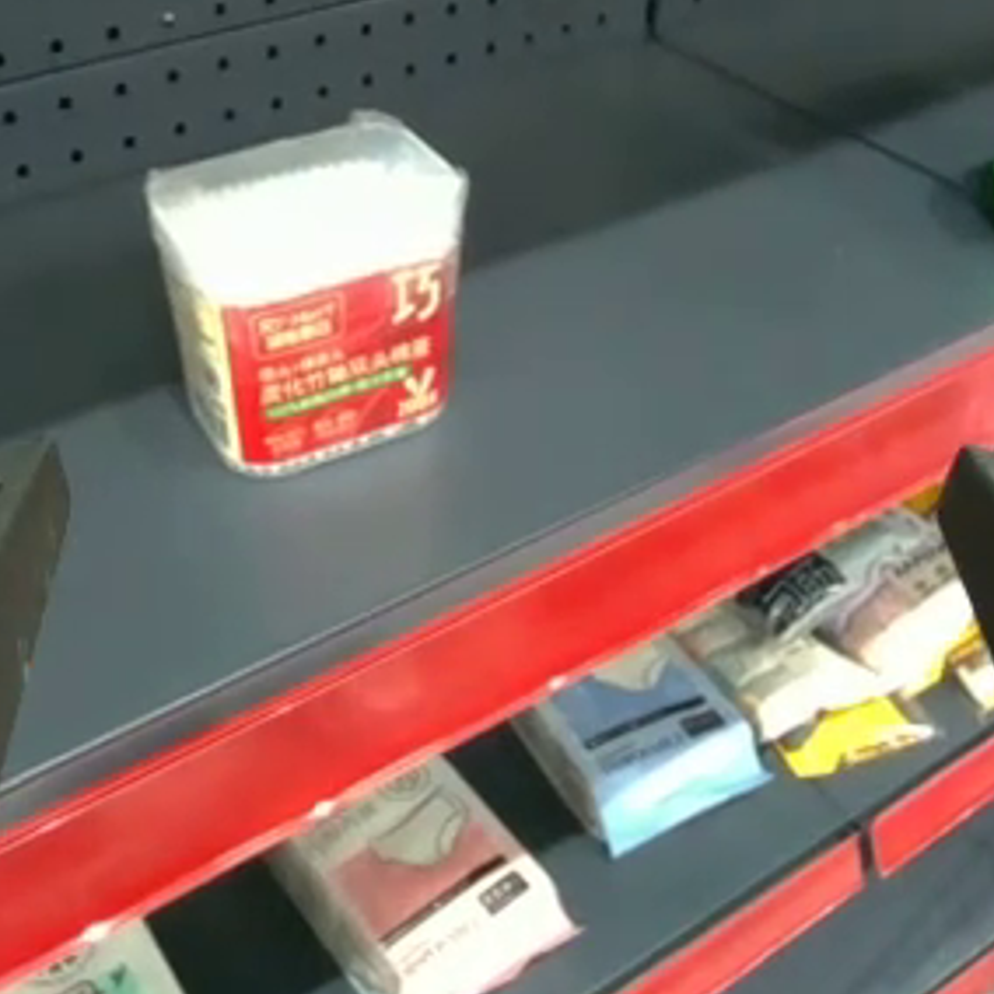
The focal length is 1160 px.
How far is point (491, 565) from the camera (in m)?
0.35
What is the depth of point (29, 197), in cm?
54.2
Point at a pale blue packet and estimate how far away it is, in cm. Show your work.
Location: (642, 740)
Edge pixels: (560, 792), (725, 701)
Apparent span = sqrt((725 - 560)^2 + (792 - 701)^2) = 188 px
Physical span ≈ 12.7 cm
Distance from the camera = focal length * physical span / apparent span = 1160 * 12.7 / 188 = 78.4 cm
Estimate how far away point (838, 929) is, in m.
1.10
